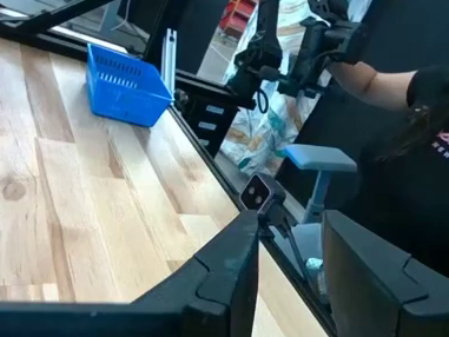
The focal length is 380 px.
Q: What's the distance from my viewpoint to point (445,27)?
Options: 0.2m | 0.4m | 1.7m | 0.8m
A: 1.7m
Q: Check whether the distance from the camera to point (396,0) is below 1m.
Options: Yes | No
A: No
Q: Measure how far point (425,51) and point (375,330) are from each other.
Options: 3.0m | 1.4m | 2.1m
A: 2.1m
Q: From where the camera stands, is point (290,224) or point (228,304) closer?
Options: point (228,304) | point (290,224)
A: point (228,304)
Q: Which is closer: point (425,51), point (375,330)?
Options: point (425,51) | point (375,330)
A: point (375,330)
